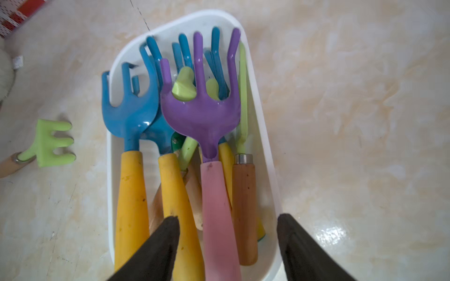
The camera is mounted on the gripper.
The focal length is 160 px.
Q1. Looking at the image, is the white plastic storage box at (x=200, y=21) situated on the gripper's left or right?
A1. Easy: left.

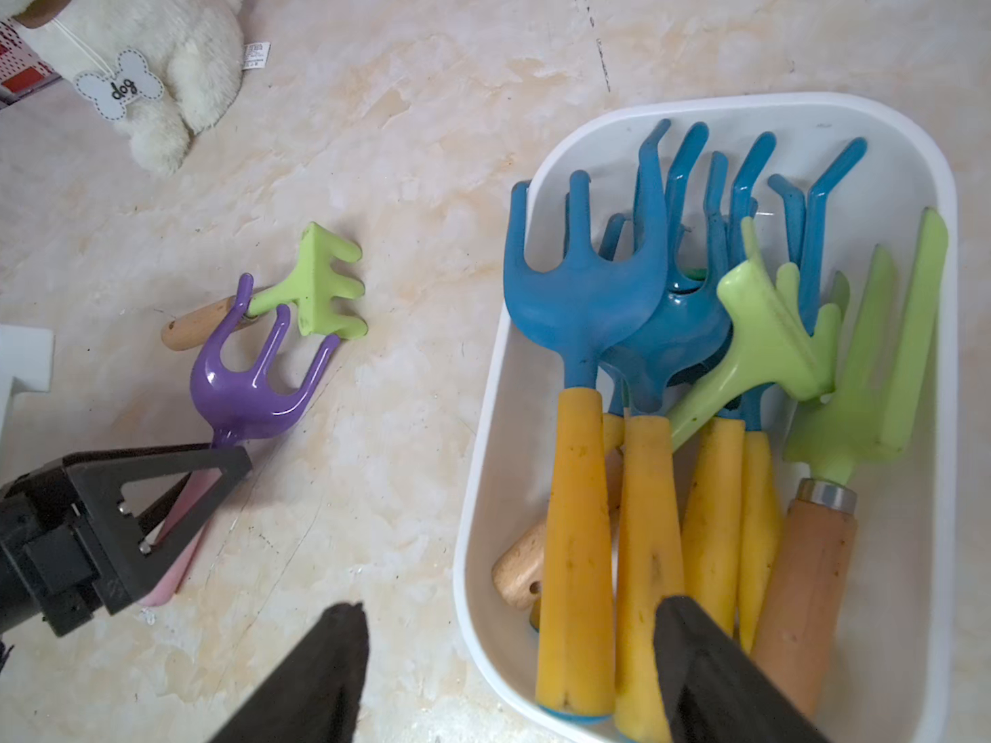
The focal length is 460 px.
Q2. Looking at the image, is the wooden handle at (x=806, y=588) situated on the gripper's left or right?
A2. Easy: right.

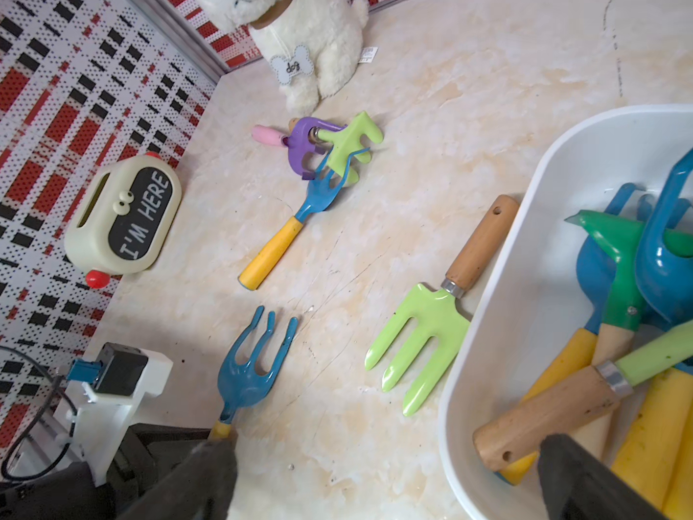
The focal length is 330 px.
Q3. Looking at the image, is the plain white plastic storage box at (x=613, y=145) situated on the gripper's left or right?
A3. Easy: right.

